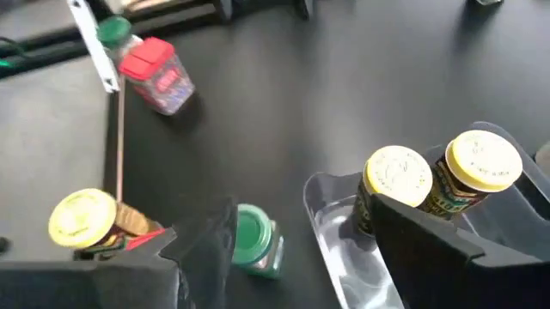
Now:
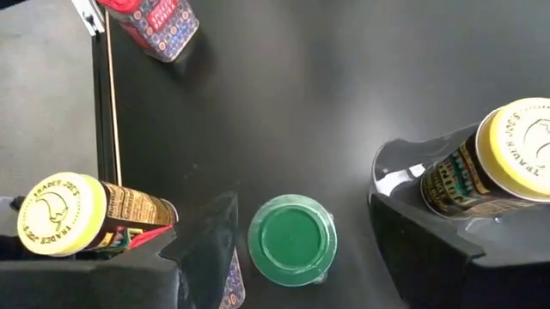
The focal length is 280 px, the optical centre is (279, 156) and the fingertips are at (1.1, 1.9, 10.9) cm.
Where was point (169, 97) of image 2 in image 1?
[166, 141]
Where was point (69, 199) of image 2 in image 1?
[89, 207]
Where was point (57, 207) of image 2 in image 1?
[80, 212]
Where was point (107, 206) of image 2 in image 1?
[116, 215]
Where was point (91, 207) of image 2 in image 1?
[106, 213]
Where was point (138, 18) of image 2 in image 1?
[149, 83]
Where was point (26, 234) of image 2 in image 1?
[55, 230]
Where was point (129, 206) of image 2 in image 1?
[130, 219]
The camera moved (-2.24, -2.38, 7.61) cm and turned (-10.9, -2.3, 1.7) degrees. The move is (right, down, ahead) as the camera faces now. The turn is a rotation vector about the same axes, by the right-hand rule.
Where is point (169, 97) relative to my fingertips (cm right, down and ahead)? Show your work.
Same point in image 1: (166, 141)
Lens distortion: small
Corrected for the turn = (166, 141) rotated by (10.9, 2.3, -1.7) degrees = (175, 90)
Shift in y = 90 - 97 = -7 px, too small to triangulate
Depth by eye ≈ 30.7 cm
Right of the camera = (x - centre x) * depth / focal length = (169 - 279) * 30.7 / 280 = -12.1 cm
Down from the camera = (y - centre y) * depth / focal length = (97 - 156) * 30.7 / 280 = -6.5 cm
From the fingertips = (right, down, depth) - fingertips = (-12.1, -6.5, 30.7) - (1.1, 1.9, 10.9) = (-13.2, -8.4, 19.8) cm
Between the fingers? no
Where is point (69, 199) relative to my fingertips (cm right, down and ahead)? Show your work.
Same point in image 1: (89, 207)
Lens distortion: small
Corrected for the turn = (89, 207) rotated by (10.9, 2.3, -1.7) degrees = (109, 158)
Shift in y = 158 - 199 = -41 px
Pixels from centre = 158 - 156 = 2 px
Depth = (focal length * move down - pixels from centre * move ahead) / shift = (280 * (-2.38) - 2 * 7.61) / (-41) = (-666.4 - 15.22) / (-41) = -681.62 / (-41) = 16.6 cm
Right of the camera ≈ -12.7 cm
Down from the camera ≈ 2.6 cm
From the fingertips = (right, down, depth) - fingertips = (-12.7, 2.6, 16.6) - (1.1, 1.9, 10.9) = (-13.8, 0.7, 5.7) cm
Between the fingers? no
